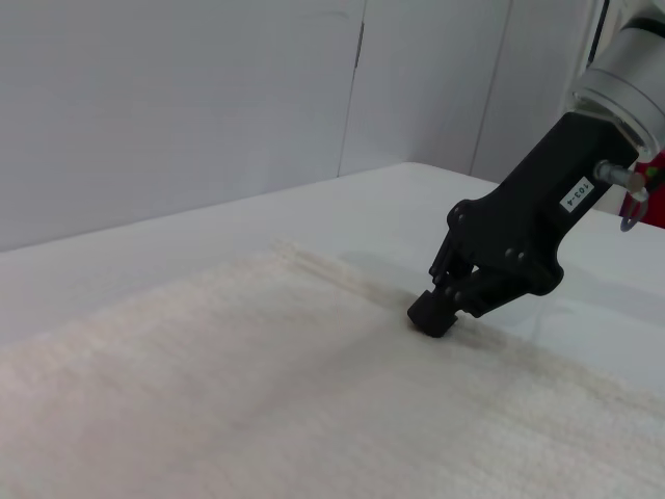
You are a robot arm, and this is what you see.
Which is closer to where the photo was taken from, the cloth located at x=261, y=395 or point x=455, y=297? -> the cloth located at x=261, y=395
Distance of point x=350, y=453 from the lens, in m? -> 0.262 metres
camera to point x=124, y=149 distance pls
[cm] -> 43.6 centimetres
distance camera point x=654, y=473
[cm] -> 27.8 centimetres
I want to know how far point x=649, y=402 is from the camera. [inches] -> 13.2 inches
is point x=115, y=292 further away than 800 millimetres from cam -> no
